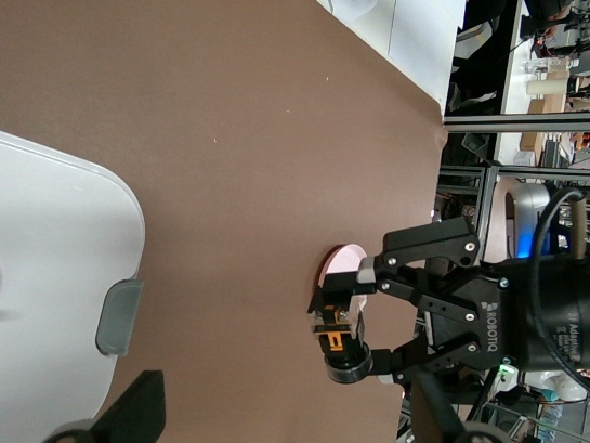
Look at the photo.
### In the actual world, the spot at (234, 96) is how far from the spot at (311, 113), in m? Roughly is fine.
0.18 meters

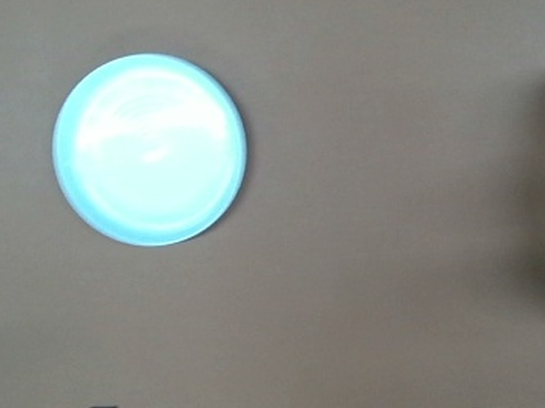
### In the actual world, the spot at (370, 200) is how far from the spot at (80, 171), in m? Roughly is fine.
0.29 meters

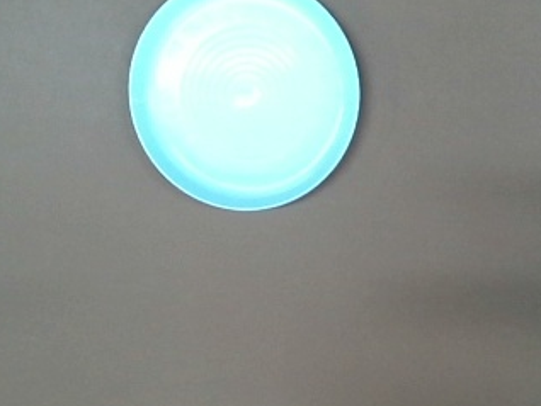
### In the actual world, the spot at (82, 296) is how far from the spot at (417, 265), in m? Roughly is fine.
0.30 meters

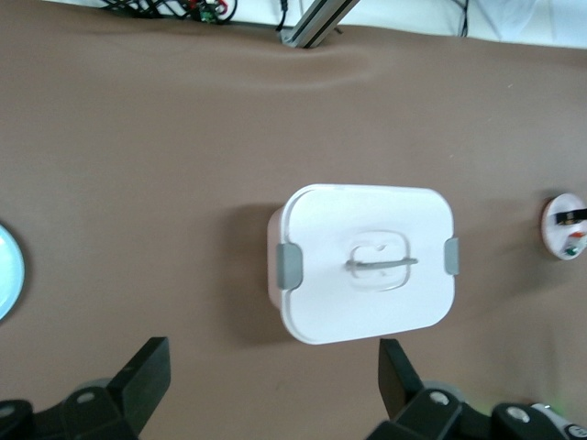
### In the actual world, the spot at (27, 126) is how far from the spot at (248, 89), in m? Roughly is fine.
0.35 meters

